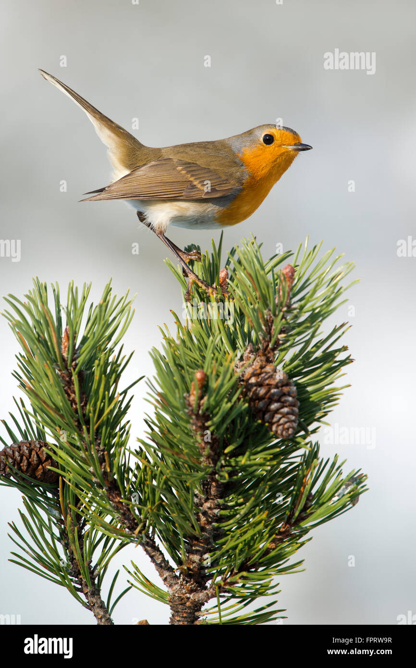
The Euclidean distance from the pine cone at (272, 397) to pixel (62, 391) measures 4 inches.
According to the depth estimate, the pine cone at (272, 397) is 13 inches from the camera.
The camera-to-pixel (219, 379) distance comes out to 12 inches.
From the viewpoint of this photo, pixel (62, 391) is 13 inches away.
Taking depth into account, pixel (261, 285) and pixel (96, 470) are 5 inches apart.
